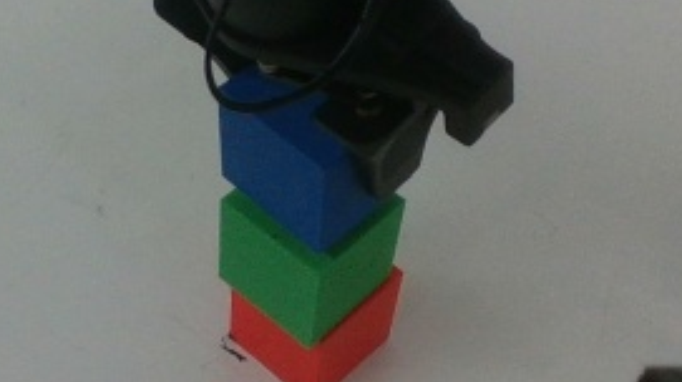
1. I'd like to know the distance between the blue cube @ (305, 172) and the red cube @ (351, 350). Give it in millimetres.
133 mm
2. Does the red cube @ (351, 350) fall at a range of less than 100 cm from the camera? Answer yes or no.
yes
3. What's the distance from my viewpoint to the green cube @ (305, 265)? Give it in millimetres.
410 mm
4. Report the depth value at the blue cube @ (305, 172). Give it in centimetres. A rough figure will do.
37 cm
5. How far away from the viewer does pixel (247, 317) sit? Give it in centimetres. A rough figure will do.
47 cm
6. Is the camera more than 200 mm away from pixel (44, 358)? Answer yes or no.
yes
